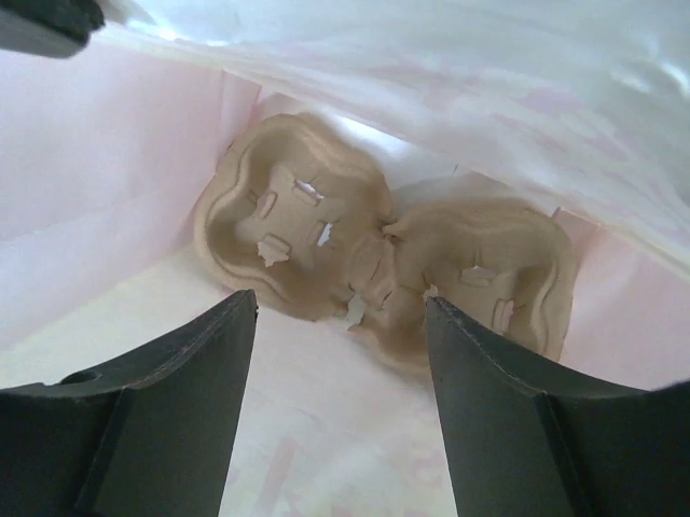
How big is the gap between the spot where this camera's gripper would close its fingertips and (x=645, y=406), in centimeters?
11.2

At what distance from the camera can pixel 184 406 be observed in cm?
8.7

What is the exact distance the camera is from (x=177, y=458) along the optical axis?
3.29 inches

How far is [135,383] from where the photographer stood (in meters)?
0.07

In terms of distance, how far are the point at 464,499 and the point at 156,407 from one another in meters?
0.08

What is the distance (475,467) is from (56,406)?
84 millimetres

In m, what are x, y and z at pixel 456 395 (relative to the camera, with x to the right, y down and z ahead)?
(0.029, 0.036, 0.111)

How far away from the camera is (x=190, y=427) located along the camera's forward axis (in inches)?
3.56

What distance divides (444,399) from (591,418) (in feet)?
0.25

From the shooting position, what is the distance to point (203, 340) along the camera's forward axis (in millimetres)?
100

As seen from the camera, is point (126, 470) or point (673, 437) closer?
point (673, 437)

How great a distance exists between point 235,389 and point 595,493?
0.317 feet

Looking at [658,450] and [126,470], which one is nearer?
[658,450]

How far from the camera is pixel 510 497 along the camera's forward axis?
79 millimetres

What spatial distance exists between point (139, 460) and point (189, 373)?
2.2 cm

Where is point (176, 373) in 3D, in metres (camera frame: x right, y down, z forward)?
(-0.033, 0.023, 0.082)

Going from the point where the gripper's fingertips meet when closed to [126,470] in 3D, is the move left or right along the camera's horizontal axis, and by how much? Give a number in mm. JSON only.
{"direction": "left", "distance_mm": 32}

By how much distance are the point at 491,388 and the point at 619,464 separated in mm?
34

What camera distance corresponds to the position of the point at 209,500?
104 millimetres

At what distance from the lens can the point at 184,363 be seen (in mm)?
87

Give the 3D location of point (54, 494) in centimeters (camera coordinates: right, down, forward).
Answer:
(-3.8, 3.0, 5.4)

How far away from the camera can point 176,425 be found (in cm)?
8.3

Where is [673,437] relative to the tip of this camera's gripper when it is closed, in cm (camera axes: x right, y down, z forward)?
(3.6, 0.0, -10.6)
